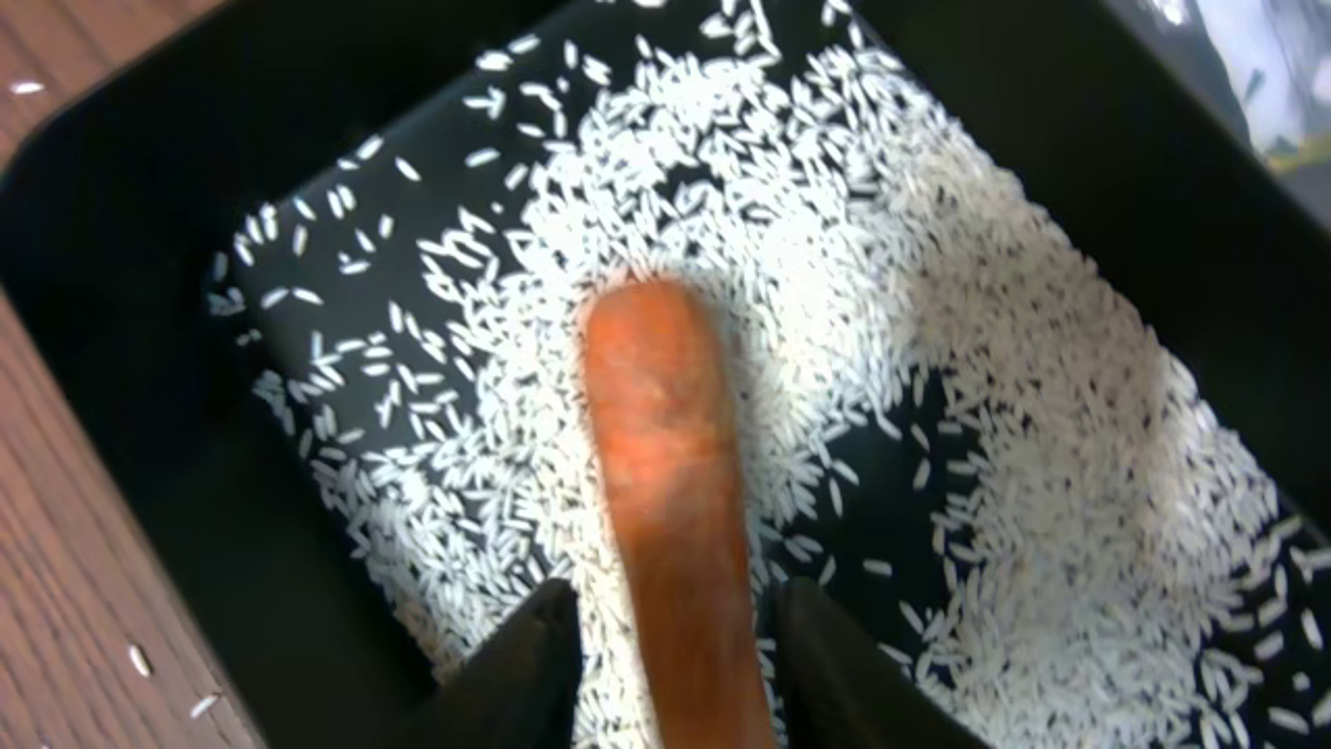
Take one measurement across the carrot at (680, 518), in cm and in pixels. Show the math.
Real size ≈ 2.4 cm
Edge pixels: (613, 530), (740, 509)
Size in pixels = √((740 − 613)² + (530 − 509)²) = 129 px
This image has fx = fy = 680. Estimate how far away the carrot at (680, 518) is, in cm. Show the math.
Distance = focal length × real size / size in pixels = 680 × 2.4 / 129 = 12.7 cm
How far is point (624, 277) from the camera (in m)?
0.153
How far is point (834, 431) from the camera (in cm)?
14.5
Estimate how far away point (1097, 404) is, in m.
0.144
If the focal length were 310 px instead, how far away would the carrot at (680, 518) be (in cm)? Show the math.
Distance = focal length × real size / size in pixels = 310 × 2.4 / 129 = 5.8 cm
